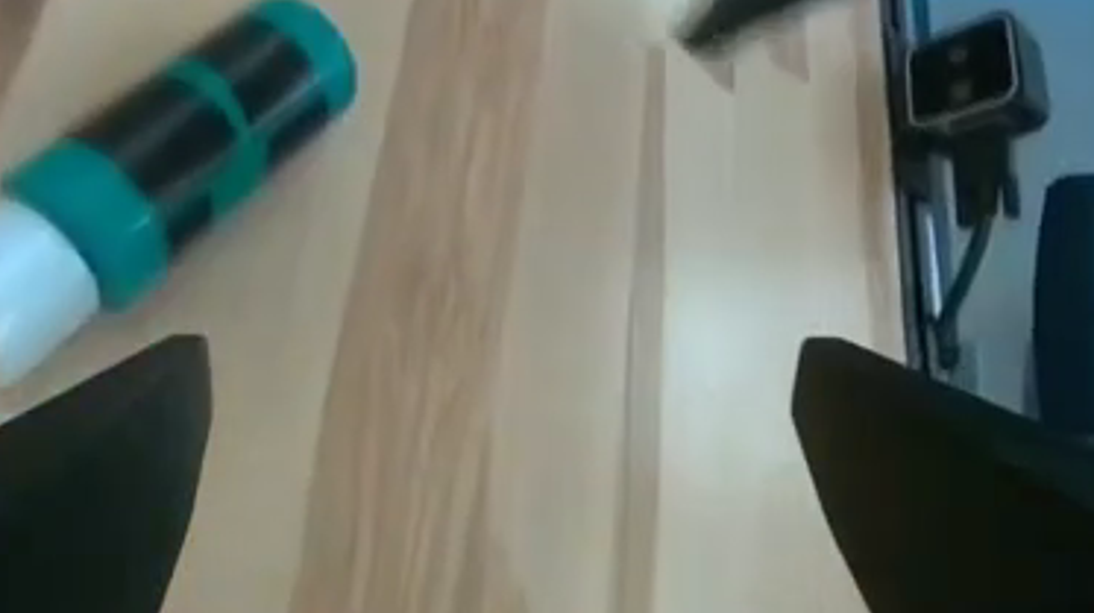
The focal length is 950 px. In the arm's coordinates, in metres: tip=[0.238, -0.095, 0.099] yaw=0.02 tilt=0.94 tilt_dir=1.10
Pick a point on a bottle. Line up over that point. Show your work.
Bottle: at (142, 177)
Where the gripper would land: (188, 493)
Offset right in the image ≈ -0.026 m
Offset up in the image ≈ 0.052 m
Image right, in the arm's axes = (cos(yaw), sin(yaw)) = (cos(0.02), sin(0.02)) = (1.000, 0.020)
Image up, in the arm's axes = (-sin(yaw), cos(yaw)) = (-0.020, 1.000)
Move = offset right × image right + offset up × image up = -0.026 × (1.000, 0.020) + 0.052 × (-0.020, 1.000) = (-0.027, 0.051) m
New position = tip + move = (0.238, -0.095) + (-0.027, 0.051) = (0.211, -0.044) m
Distance to move = √((-0.027)² + 0.051²) = 0.058 m
Lined up before moving (within 0.02 m)? 0.058 ≥ 0.02, so no
